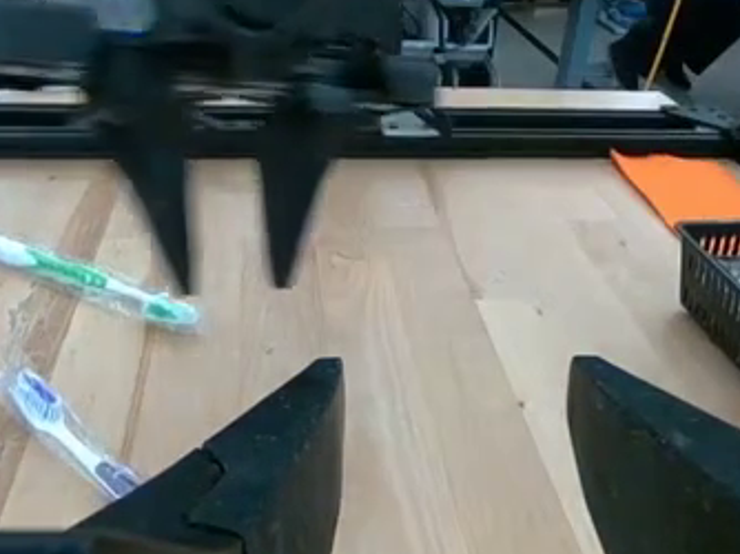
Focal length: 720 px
Input: Approach-axis distance from fingertips to the toothbrush near (38, 402), please. Answer in centimetres. Roughly is fine. Just the number.
Output: 20
Input: If I want the fingers aimed exactly at the toothbrush near (38, 402), how do I shift them without going forward, in centimetres? Roughly is fine. Just the number. Use signs: + is left and up.
Output: 18, -13
